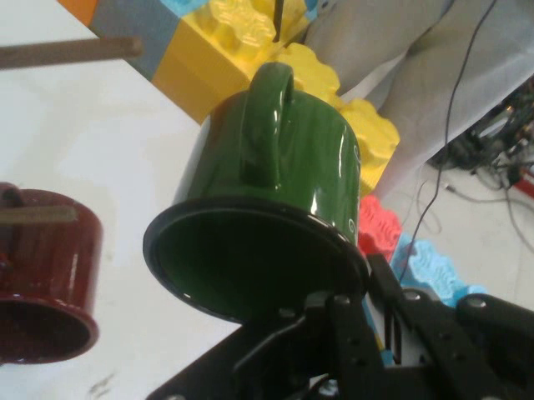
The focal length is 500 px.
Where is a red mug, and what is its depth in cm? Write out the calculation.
Pixel: (51, 233)
Opposite edges: (51, 192), (51, 361)
Span in the image = 361 − 192 = 169 px
Actual span ≈ 11.7 cm
Distance = focal length × actual span ÷ span in the image = 500 × 11.7 ÷ 169 = 34.6 cm
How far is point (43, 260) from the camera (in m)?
0.31
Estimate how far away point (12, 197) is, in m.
0.32
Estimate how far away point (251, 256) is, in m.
0.22
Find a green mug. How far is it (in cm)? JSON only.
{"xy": [245, 191], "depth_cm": 15.5}
